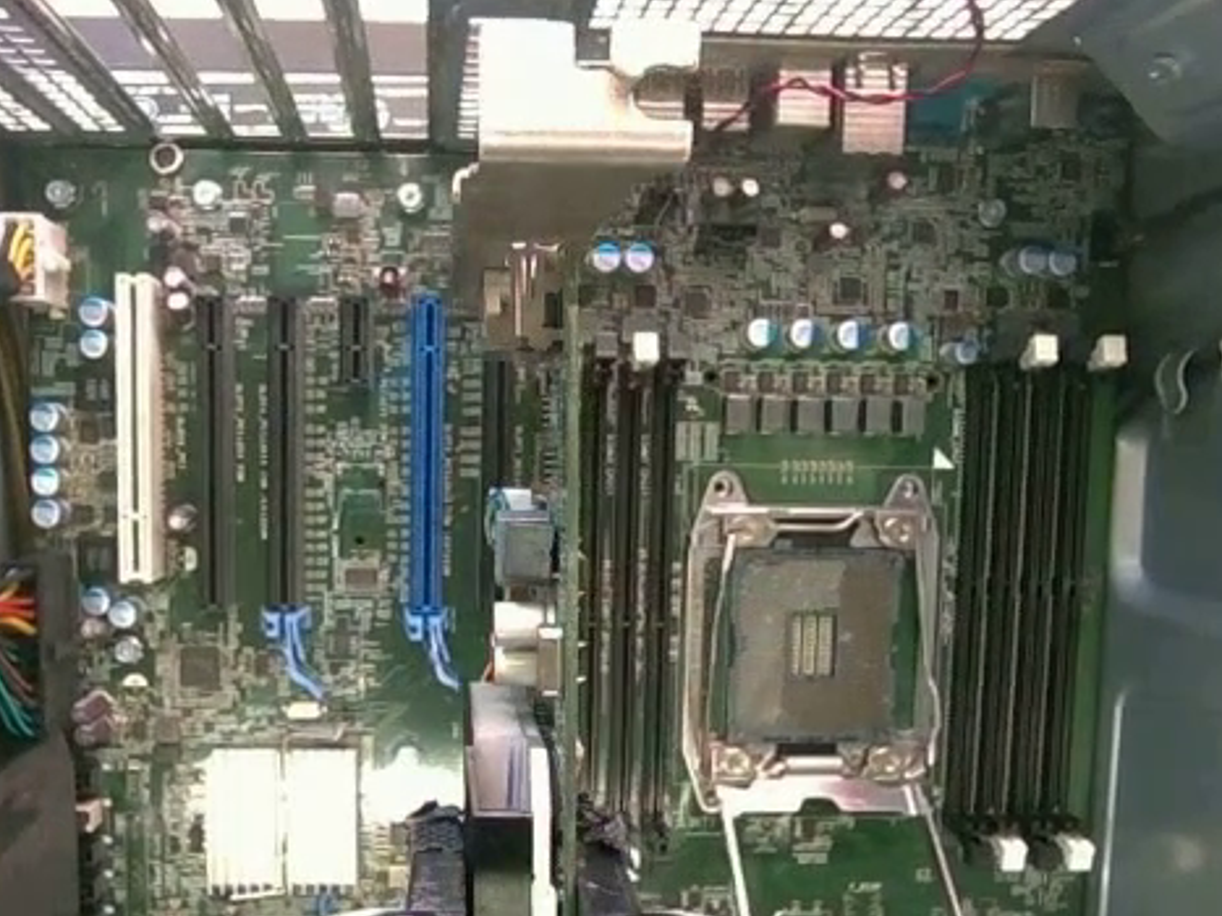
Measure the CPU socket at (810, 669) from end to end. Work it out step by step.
Physical size ≈ 8.6 cm
Edges: (807, 798), (814, 507)
Size in pixels = √((814 - 807)² + (798 - 507)²) = 291 px
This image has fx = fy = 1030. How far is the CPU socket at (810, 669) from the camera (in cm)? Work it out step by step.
Distance = focal length · physical size / size in pixels = 1030 · 8.6 / 291 = 30.4 cm
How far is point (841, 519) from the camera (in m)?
0.305
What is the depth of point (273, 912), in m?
0.311
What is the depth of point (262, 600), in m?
0.304
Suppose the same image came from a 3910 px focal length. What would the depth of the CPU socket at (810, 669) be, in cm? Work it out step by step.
Distance = focal length · physical size / size in pixels = 3910 · 8.6 / 291 = 115.6 cm
